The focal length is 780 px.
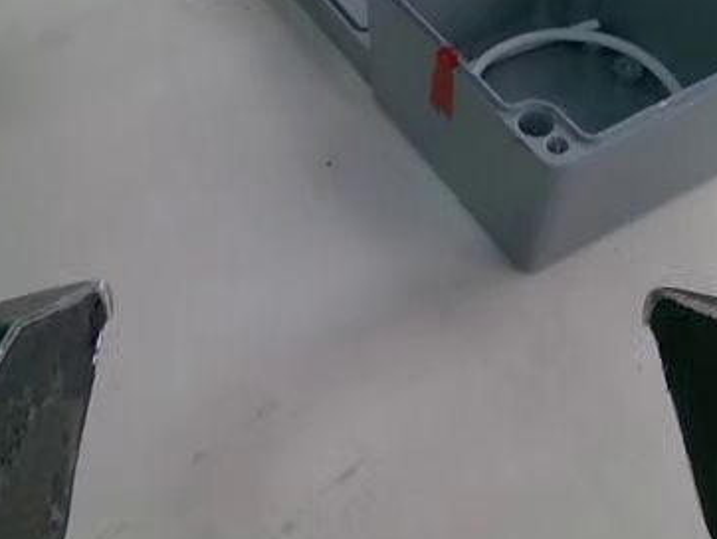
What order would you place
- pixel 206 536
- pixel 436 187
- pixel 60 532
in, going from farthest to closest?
1. pixel 436 187
2. pixel 206 536
3. pixel 60 532

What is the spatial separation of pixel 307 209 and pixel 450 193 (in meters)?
0.04

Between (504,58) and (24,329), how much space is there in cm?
19.6

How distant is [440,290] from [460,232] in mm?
19

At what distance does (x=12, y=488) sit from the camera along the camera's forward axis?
0.07m

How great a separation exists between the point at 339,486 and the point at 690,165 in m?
0.12

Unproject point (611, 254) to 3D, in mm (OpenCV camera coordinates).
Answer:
(65, -4, 203)

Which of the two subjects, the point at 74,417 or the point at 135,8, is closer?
the point at 74,417

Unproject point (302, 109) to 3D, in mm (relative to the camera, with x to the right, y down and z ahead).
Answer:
(-18, -49, 240)

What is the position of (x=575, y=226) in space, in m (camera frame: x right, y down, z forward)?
(0.053, -0.010, 0.193)

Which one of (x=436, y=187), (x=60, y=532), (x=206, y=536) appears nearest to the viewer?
(x=60, y=532)

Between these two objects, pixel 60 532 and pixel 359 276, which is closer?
pixel 60 532

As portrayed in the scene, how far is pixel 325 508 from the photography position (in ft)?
0.56

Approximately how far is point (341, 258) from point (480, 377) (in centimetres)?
4.9

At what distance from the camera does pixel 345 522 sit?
169mm

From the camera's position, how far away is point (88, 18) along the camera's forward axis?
0.27 meters

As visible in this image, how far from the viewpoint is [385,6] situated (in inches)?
8.21

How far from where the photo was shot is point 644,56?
0.23m

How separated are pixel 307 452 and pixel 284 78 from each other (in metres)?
0.13

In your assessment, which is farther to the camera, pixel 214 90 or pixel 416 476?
pixel 214 90

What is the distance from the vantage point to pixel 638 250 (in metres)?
0.20

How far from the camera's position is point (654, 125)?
0.18 m

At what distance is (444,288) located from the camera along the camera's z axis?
20.2cm
